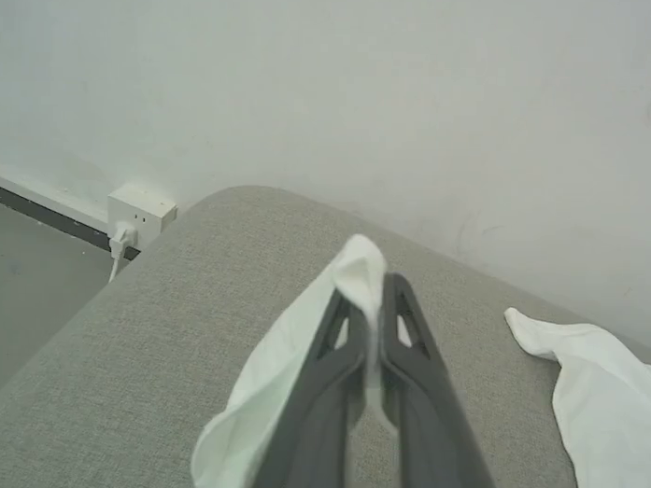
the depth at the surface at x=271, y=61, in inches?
About 22.6 inches
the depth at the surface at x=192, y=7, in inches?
About 22.2 inches
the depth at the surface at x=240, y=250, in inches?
About 17.5 inches
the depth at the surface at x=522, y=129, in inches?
About 20.7 inches
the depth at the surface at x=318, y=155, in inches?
About 25.1 inches
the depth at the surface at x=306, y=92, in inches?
About 23.0 inches
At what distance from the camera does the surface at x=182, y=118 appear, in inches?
About 26.4 inches
